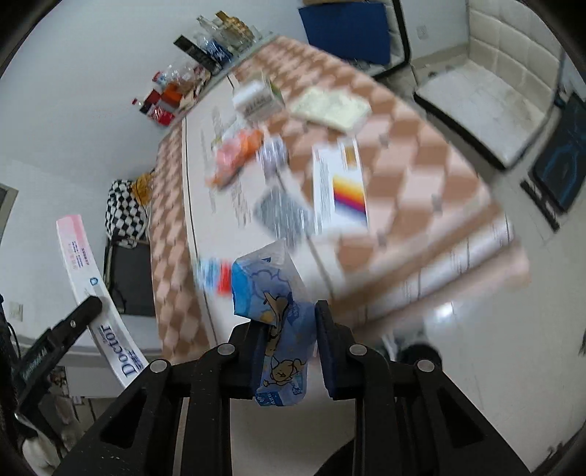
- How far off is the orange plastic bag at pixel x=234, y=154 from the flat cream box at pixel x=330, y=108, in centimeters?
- 18.3 cm
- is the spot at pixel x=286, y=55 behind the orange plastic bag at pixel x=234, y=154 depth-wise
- Yes
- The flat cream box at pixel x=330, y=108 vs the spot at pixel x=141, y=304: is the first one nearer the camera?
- Yes
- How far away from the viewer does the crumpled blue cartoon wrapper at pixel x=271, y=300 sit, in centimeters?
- 9.6 cm
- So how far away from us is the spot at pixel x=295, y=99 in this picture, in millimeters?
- 376 mm
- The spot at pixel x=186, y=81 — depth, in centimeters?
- 65.5 cm
